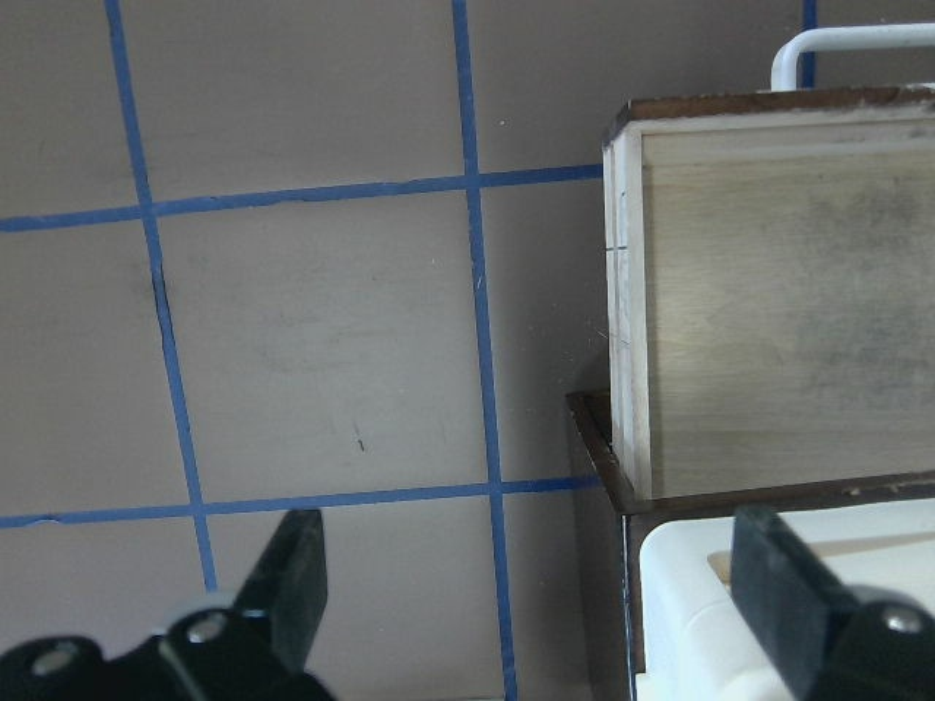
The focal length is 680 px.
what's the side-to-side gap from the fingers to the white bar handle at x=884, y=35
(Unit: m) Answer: 0.186 to the right
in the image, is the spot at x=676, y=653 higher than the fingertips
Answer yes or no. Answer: no
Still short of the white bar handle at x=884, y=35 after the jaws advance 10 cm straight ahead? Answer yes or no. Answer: yes
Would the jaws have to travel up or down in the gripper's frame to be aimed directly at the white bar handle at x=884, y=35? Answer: up
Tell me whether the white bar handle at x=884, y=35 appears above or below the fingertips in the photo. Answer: above
